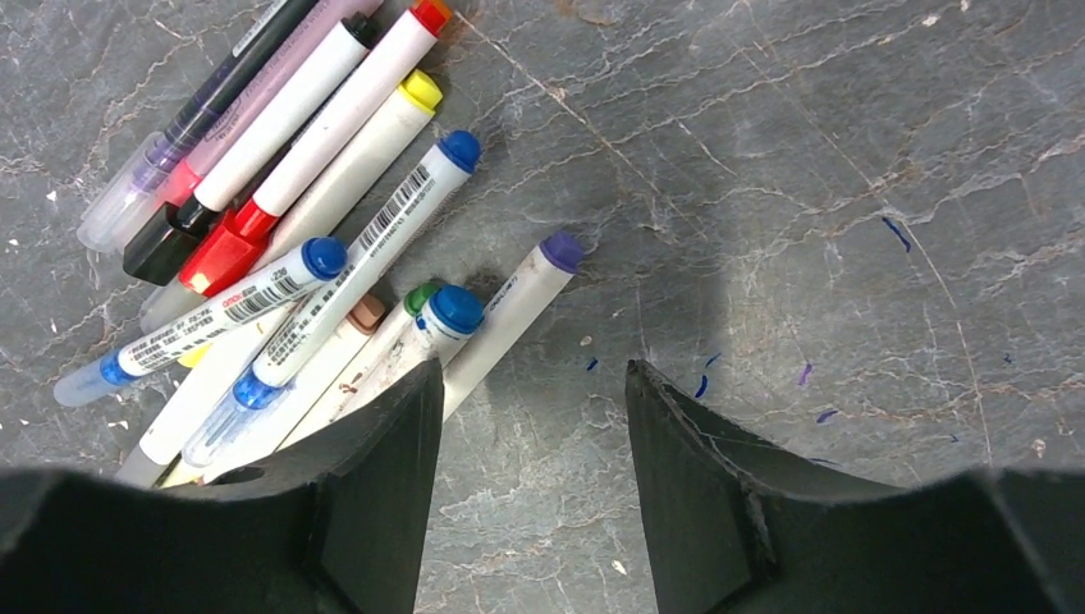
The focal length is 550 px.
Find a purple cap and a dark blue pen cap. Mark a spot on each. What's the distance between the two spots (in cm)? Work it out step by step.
Purple cap: pixel (559, 246), depth: about 15.2 cm
Dark blue pen cap: pixel (321, 250), depth: about 14.2 cm
Gap in the image plane: about 6.2 cm
Depth gap = 15.2 - 14.2 = 1.0 cm
Total distance = sqrt(gap in the image plane^2 + depth gap^2) = sqrt(6.2^2 + 1.0^2) = 6.3 cm
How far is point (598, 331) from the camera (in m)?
0.160
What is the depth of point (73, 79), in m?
0.177
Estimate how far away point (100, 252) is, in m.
0.182
